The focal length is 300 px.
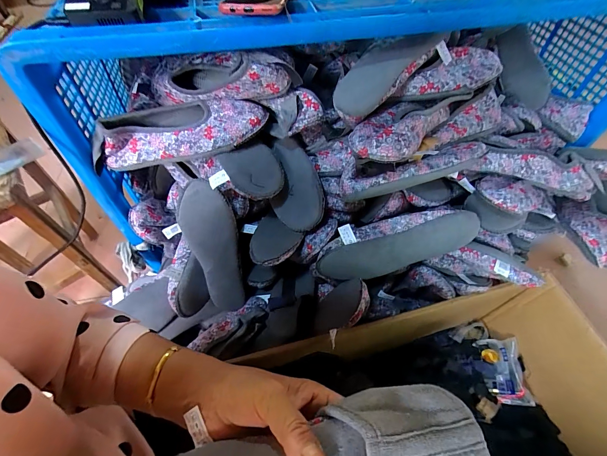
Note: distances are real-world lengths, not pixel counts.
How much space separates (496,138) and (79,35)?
2.130 ft

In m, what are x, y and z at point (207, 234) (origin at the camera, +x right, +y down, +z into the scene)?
(-0.159, 0.011, 0.503)

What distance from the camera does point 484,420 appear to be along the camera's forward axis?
692 mm

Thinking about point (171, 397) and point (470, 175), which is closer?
point (171, 397)

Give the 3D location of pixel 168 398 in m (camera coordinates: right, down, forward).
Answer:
(-0.113, 0.143, 0.253)

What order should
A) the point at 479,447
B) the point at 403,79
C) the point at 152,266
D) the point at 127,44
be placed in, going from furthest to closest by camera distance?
the point at 152,266, the point at 403,79, the point at 127,44, the point at 479,447

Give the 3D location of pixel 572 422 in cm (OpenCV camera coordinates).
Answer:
(54.9, 39.7, 61.8)

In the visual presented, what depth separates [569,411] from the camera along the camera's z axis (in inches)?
24.37

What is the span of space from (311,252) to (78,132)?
0.389m

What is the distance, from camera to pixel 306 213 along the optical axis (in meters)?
0.485

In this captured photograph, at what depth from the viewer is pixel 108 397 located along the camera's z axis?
11.29 inches

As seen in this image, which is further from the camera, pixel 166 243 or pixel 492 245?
pixel 166 243

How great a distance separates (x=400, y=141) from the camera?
393mm

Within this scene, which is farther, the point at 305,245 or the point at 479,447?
the point at 305,245

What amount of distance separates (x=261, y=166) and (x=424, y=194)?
10.83 inches

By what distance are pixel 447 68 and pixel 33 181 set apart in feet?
3.082

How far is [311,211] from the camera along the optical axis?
0.483m

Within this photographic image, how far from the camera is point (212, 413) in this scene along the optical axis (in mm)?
234

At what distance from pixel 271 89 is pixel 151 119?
0.198 meters

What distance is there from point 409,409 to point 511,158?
1.619 feet

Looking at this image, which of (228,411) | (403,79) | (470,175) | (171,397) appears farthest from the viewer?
(470,175)

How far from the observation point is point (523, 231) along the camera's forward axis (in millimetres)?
534

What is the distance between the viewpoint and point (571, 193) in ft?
1.685
